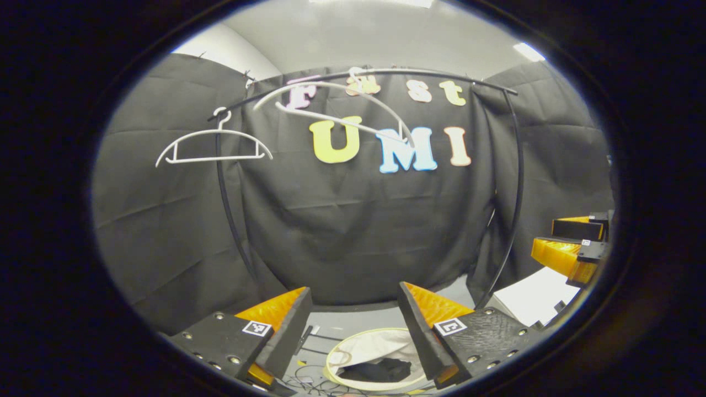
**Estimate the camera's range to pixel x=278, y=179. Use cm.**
approximately 97.9 centimetres

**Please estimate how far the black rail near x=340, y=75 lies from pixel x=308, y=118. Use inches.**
approximately 29.9 inches

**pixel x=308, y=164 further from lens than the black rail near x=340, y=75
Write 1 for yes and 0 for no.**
1

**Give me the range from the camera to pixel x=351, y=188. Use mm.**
approximately 965 millimetres

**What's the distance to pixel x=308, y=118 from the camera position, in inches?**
approximately 37.5 inches

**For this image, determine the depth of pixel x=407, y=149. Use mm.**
approximately 918 millimetres

